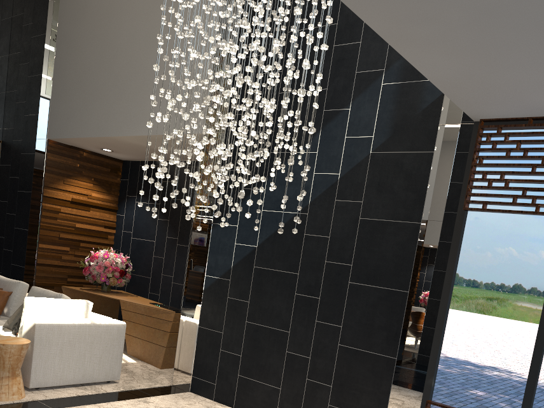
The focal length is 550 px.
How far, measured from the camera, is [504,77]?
3432 millimetres

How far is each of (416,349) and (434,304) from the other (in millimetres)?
386

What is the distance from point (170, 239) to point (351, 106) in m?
4.06

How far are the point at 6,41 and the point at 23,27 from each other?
0.44 m

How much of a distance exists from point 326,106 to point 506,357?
8.85ft

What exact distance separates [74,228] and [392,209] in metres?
5.62

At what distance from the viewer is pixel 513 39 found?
2.95m

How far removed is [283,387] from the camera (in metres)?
5.01

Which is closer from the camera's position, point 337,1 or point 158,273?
point 337,1

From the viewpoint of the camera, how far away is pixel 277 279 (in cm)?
528

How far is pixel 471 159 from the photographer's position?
4289 mm

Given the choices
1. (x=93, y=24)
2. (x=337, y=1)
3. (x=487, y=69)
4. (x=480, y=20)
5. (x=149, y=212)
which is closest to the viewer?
(x=480, y=20)

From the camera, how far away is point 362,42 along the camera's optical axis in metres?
5.16

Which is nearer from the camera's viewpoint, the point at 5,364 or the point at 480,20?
the point at 480,20

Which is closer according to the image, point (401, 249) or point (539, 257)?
point (539, 257)

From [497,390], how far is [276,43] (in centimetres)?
287

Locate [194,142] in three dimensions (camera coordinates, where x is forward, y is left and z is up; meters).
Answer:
(4.48, 0.60, 0.46)

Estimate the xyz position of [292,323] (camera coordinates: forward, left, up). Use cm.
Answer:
(508, -20, -111)

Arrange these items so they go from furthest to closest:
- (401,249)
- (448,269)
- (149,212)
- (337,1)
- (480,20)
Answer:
(149,212)
(337,1)
(401,249)
(448,269)
(480,20)

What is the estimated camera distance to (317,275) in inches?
197

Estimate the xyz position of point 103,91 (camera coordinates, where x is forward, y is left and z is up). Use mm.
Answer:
(7514, 2153, 1382)

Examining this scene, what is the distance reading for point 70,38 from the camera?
321 inches

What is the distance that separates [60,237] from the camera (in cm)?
836
